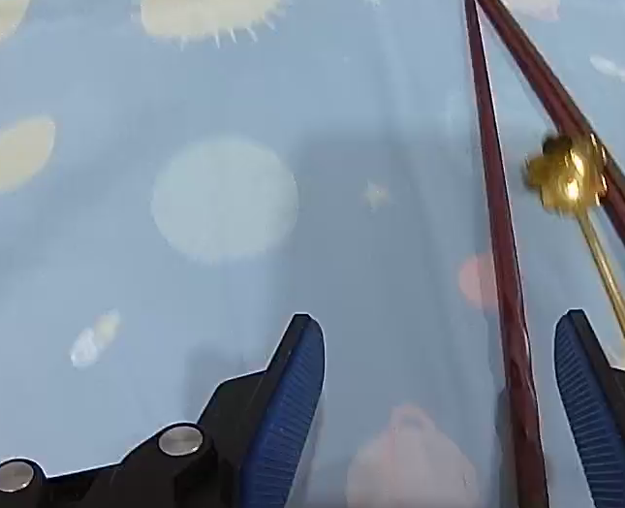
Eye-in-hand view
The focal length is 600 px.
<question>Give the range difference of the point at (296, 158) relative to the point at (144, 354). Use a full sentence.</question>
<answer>The extra depth of the point at (296, 158) over the point at (144, 354) is 2.9 cm.</answer>
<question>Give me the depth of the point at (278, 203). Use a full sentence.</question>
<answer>From the viewpoint of this photo, the point at (278, 203) is 19.0 cm away.</answer>
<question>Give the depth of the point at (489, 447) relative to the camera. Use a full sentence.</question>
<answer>The depth of the point at (489, 447) is 15.2 cm.</answer>
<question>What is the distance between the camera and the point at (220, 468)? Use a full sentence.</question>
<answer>Looking through the camera, the point at (220, 468) is about 8.3 cm away.</answer>
